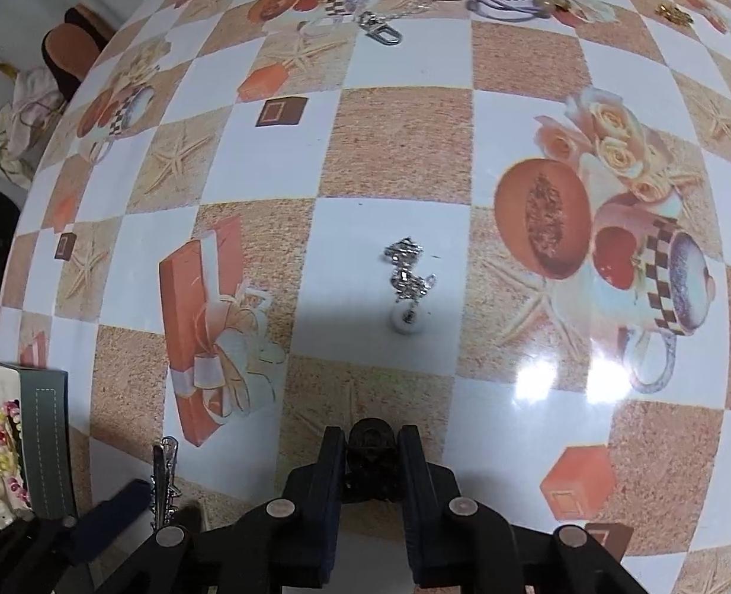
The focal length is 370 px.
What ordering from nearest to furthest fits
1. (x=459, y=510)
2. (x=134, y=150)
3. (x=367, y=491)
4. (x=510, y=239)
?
(x=459, y=510) → (x=367, y=491) → (x=510, y=239) → (x=134, y=150)

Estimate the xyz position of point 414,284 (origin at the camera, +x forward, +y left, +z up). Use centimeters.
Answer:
(13.5, -1.8, 0.5)

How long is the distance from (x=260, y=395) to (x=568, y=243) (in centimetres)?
13.6

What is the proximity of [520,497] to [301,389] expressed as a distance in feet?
0.306

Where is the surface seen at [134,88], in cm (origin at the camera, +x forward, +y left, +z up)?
(21.8, 18.5, 17.9)

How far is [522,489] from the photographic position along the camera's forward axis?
0.361ft

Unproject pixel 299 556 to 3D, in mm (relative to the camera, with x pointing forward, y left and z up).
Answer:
(58, 13, -51)

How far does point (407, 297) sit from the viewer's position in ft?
0.441

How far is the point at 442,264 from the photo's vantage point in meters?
0.135

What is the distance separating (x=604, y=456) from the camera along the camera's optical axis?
105 millimetres

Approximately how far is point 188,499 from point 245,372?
0.071 metres

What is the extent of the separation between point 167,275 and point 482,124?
164mm

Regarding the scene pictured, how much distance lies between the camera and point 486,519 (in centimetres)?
6.3

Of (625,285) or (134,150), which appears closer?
(625,285)

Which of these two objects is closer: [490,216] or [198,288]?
[490,216]

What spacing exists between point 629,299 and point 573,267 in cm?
2.7

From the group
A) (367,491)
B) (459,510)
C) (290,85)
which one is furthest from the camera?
(290,85)

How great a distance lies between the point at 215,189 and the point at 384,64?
0.353ft

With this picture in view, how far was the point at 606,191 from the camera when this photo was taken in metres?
0.126

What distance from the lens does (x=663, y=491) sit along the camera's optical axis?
9.4 centimetres

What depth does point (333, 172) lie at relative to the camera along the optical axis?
0.154 m

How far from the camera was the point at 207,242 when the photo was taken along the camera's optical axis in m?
0.161

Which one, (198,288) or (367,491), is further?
(198,288)
